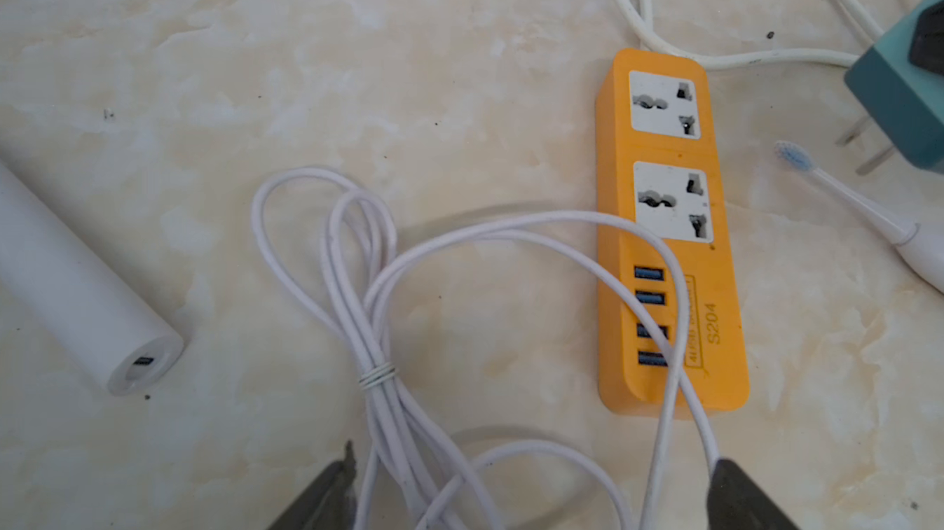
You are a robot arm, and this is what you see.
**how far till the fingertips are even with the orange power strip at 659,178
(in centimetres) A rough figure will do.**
Approx. 13 cm.

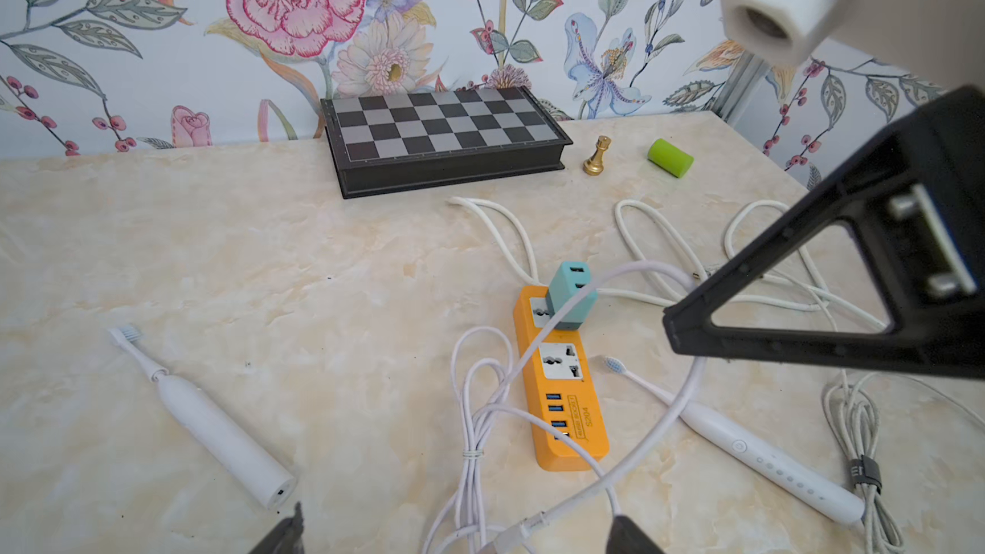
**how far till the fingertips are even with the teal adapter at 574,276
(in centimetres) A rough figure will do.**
Approx. 25 cm.

